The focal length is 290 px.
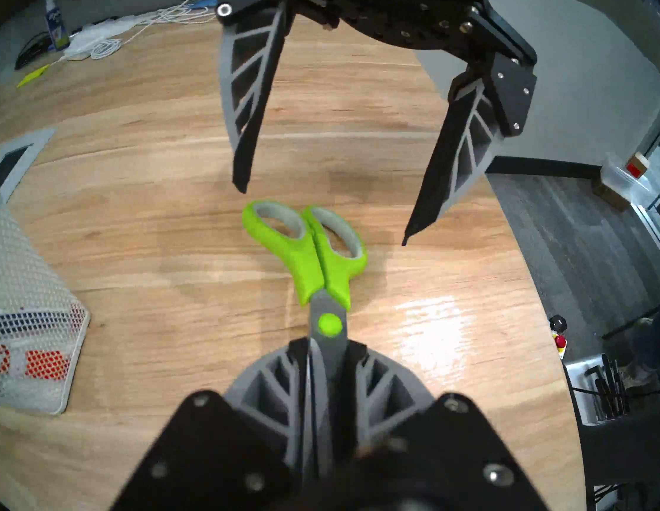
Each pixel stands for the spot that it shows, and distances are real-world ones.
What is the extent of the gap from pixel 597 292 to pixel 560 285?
0.690 feet

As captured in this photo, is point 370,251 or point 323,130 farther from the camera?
point 323,130

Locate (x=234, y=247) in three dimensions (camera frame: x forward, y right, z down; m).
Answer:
(0.206, -0.069, -0.007)

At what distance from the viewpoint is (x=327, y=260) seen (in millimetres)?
154

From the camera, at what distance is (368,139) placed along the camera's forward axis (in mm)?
291

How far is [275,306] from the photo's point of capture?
0.591 feet

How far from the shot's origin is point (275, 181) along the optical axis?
24.7 cm

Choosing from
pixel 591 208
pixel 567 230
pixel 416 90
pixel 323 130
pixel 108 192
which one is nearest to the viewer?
pixel 108 192

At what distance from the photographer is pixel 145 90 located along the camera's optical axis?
0.353 m

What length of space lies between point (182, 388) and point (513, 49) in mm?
241

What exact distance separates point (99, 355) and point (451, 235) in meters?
0.258

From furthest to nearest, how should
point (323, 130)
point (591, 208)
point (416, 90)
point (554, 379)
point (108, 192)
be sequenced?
point (591, 208) > point (416, 90) > point (323, 130) > point (108, 192) > point (554, 379)

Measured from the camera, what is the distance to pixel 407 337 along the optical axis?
17.2 centimetres

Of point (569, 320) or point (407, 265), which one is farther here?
point (569, 320)

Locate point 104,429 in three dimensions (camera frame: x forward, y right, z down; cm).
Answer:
(13.1, -12.6, 9.6)

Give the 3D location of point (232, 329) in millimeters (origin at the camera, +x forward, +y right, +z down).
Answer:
(170, -59, 45)

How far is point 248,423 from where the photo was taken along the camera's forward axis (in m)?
0.068

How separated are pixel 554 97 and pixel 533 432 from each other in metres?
1.573

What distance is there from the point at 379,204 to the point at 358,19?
13.2cm

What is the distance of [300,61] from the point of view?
40.6 centimetres

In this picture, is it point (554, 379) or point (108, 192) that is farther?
point (108, 192)

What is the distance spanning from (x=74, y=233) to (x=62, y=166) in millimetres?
121

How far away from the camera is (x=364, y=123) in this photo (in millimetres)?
308
